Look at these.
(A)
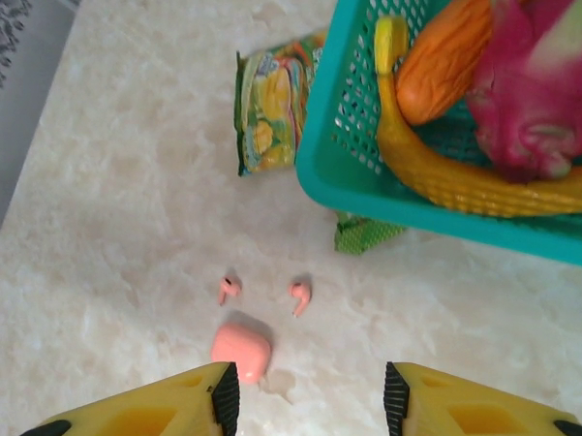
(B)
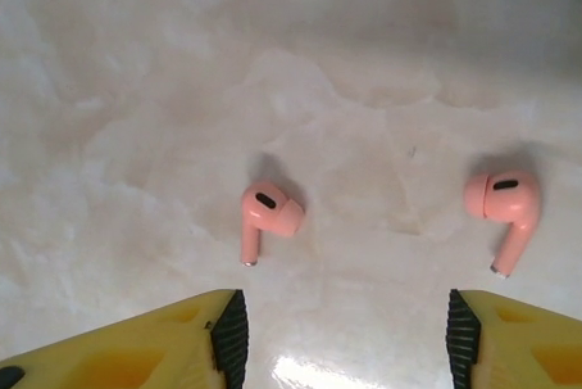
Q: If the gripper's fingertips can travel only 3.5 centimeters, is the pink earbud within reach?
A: no
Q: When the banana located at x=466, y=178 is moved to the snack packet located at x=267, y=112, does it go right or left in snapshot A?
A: left
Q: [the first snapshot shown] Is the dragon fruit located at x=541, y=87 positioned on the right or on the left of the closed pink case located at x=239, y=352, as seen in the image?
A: right
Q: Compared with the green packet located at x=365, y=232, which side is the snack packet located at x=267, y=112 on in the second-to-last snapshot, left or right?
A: left
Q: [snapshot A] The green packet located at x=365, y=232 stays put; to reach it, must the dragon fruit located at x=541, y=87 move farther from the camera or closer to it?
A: farther
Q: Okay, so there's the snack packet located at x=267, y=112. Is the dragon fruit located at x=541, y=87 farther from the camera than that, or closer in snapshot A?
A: closer
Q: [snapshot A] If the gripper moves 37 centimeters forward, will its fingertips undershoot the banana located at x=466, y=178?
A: no
